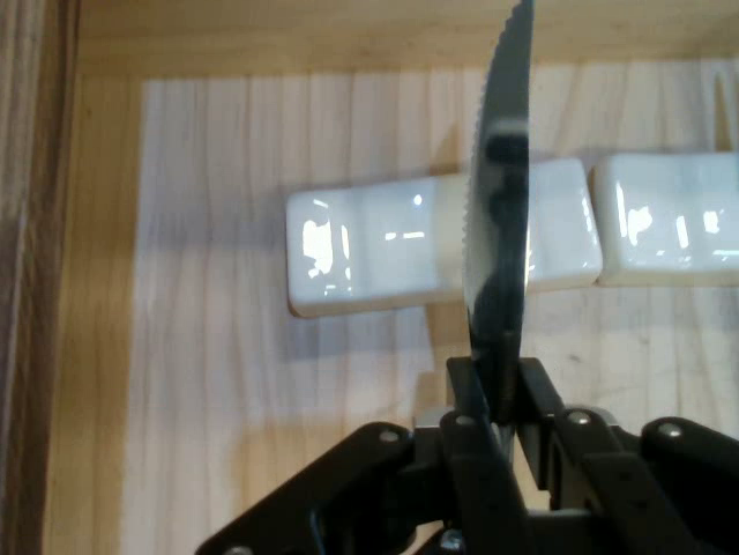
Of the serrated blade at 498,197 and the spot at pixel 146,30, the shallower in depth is the serrated blade at 498,197.
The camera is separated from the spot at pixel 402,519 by 133 mm.
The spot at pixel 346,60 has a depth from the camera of 277 mm.
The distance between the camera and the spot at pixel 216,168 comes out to 285 mm.
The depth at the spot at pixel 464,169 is 274 mm.
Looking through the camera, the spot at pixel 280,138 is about 284 mm away.
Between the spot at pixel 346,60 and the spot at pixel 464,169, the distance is 63 mm.
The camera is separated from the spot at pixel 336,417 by 263 mm.
